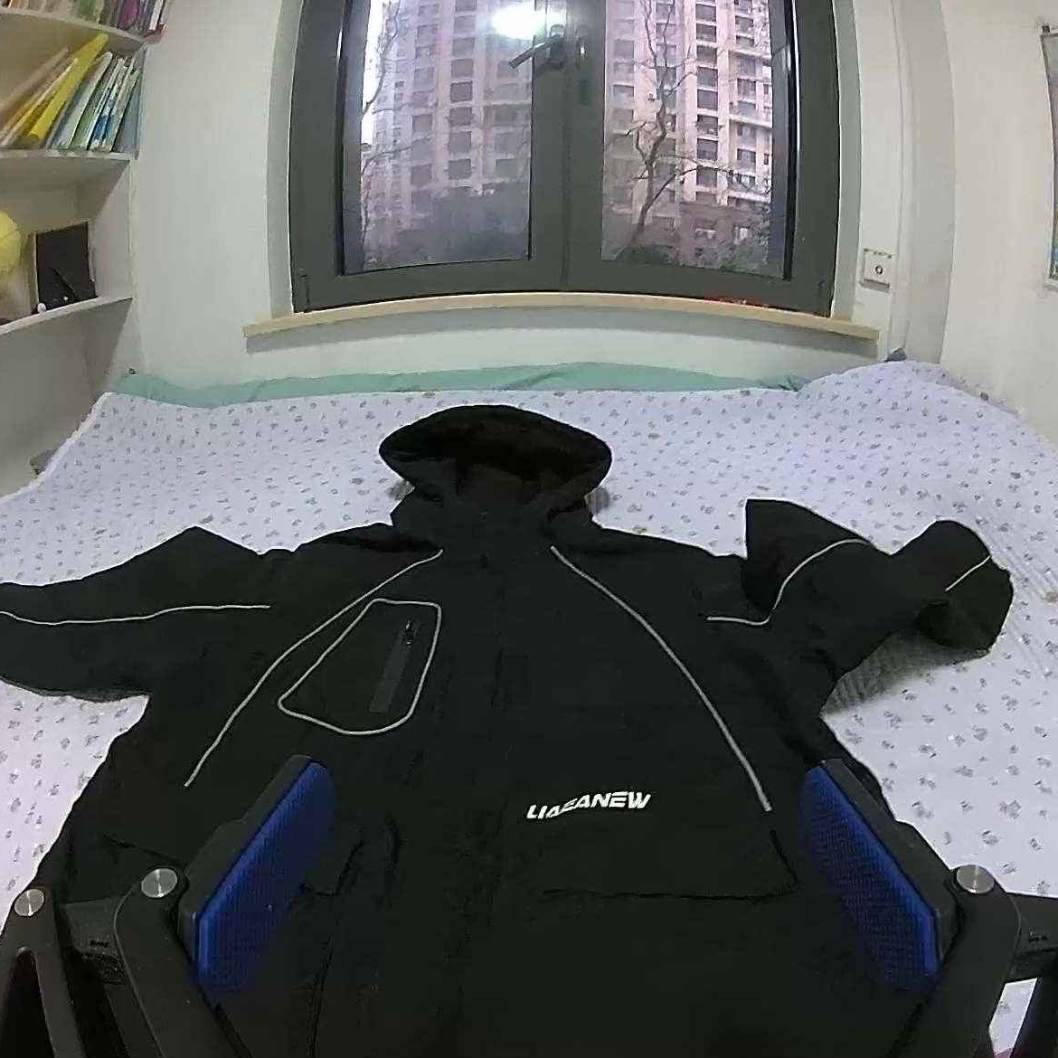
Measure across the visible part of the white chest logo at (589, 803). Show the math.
Real span ≈ 7.4 cm
Opposite edges: (527, 810), (651, 797)
Span in the image = √((651 − 527)² + (810 − 797)²) = 125 px
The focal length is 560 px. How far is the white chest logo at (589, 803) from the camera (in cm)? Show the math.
Depth = focal length × real span / span in the image = 560 × 7.4 / 125 = 33.2 cm
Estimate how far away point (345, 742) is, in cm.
34.9
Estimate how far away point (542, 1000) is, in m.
0.210
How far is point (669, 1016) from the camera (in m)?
0.201
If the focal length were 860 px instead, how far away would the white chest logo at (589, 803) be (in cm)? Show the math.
Depth = focal length × real span / span in the image = 860 × 7.4 / 125 = 50.9 cm
